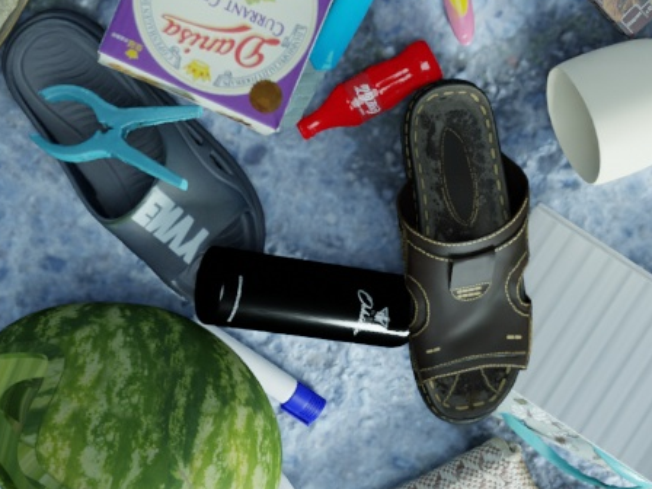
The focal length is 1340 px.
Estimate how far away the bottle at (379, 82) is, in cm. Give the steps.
Edges: (298, 131), (434, 55)
Real span parallel to the image plane ~ 12.1 cm
Span in pixels = sqrt((434 - 298)**2 + (131 - 55)**2) = 156 px
Depth = focal length * real span / span in pixels = 1340 * 12.1 / 156 = 103.9 cm
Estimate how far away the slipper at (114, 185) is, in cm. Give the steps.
Edges: (25, 18), (259, 252)
Real span parallel to the image plane ~ 25.3 cm
Span in pixels = sqrt((259 - 25)**2 + (252 - 18)**2) = 331 px
Depth = focal length * real span / span in pixels = 1340 * 25.3 / 331 = 102.4 cm
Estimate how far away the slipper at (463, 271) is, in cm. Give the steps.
Edges: (461, 81), (468, 422)
Real span parallel to the image plane ~ 26.2 cm
Span in pixels = sqrt((468 - 461)**2 + (422 - 81)**2) = 341 px
Depth = focal length * real span / span in pixels = 1340 * 26.2 / 341 = 103.0 cm
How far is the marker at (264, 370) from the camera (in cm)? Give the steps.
Edges: (200, 325), (325, 407)
Real span parallel to the image plane ~ 12.5 cm
Span in pixels = sqrt((325 - 200)**2 + (407 - 325)**2) = 149 px
Depth = focal length * real span / span in pixels = 1340 * 12.5 / 149 = 112.4 cm
